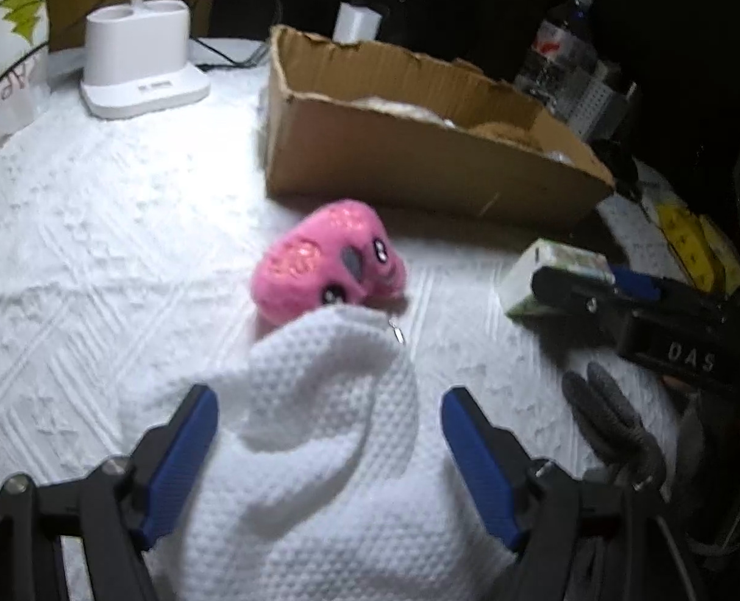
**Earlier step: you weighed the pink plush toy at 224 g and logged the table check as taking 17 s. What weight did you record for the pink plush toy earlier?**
224 g

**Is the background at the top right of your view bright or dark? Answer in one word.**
Dark

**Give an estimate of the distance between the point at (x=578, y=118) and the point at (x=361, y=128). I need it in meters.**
Just about 0.492 m.

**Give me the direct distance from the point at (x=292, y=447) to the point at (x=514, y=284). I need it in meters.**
About 0.148 m apart.

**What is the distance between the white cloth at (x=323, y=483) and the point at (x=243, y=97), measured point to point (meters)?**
approx 0.287 m

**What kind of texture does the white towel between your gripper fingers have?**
It has a bumpy, waffle-like texture.

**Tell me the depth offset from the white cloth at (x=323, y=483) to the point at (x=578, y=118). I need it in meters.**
That's about 0.355 m.

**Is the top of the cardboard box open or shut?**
It is open.

